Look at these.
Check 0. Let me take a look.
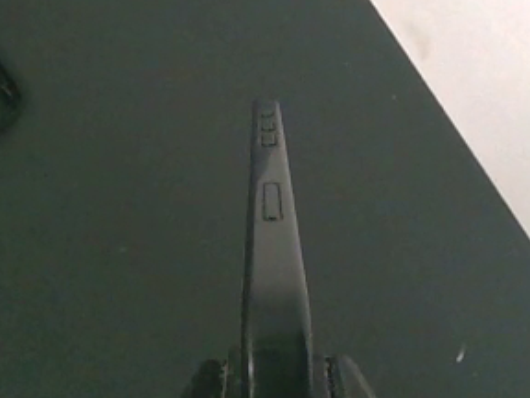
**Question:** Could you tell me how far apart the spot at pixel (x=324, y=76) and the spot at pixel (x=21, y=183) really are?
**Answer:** 242mm

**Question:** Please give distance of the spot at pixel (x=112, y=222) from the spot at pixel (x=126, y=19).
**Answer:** 132mm

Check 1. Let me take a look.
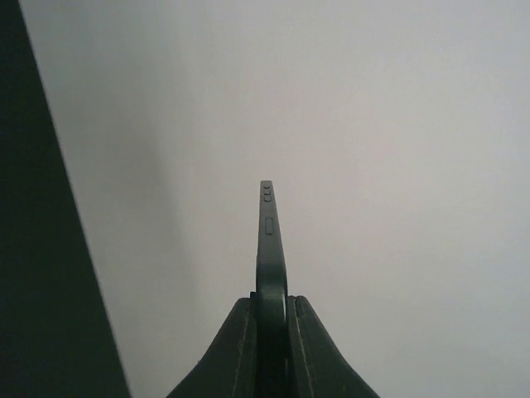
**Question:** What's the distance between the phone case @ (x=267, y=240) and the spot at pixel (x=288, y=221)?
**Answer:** 448mm

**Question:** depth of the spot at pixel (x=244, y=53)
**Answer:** 552mm

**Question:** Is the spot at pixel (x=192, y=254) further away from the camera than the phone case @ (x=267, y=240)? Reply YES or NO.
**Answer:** YES

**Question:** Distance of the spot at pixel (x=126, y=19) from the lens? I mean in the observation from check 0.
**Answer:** 440mm

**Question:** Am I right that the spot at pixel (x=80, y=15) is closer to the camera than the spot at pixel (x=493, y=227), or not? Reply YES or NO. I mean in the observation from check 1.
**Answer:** NO

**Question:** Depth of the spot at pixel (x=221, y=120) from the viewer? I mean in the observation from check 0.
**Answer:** 458mm

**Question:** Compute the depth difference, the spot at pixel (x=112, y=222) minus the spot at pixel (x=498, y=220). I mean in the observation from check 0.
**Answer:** -186mm

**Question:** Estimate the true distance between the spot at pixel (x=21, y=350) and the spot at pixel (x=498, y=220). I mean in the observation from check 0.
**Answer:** 386mm

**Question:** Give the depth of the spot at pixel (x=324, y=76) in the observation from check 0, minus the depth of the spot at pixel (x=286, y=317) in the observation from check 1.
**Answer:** 446mm

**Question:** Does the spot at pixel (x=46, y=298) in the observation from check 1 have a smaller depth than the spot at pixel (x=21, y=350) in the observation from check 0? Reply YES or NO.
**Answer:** NO

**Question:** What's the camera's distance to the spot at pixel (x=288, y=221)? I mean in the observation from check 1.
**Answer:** 553mm

